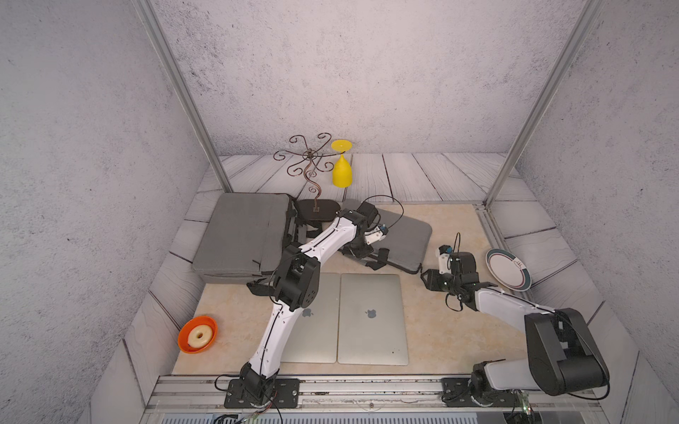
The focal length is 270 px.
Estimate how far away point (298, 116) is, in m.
0.962
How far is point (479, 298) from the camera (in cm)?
63.8
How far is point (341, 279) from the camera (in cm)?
96.7
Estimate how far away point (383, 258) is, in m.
0.950
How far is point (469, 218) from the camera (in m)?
1.196
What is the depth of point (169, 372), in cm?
81.1
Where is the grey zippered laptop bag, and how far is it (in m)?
(246, 236), 1.014 m
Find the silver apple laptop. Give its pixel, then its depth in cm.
(307, 337), 108.8 cm
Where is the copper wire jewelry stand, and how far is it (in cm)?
(315, 209), 118.8 cm
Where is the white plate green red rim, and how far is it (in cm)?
(508, 270), 102.2 cm
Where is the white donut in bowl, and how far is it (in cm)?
(199, 337), 81.7 cm
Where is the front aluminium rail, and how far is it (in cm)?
(409, 393), 75.8 cm
